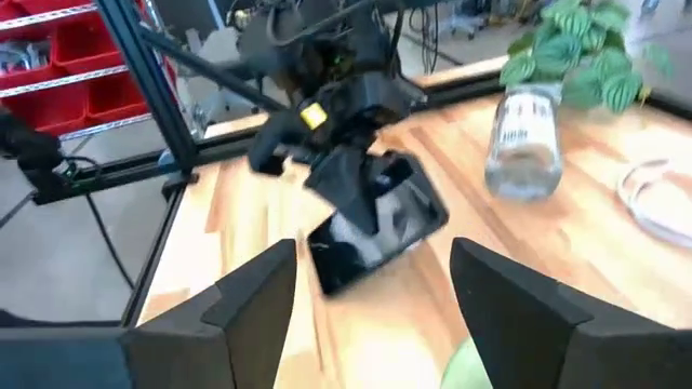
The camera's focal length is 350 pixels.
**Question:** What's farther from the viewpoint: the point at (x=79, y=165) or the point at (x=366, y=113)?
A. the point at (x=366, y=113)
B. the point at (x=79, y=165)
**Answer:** B.

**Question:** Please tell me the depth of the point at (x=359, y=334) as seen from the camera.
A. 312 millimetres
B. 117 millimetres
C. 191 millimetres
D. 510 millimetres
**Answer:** A.

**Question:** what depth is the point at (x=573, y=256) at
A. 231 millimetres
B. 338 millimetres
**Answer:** B.

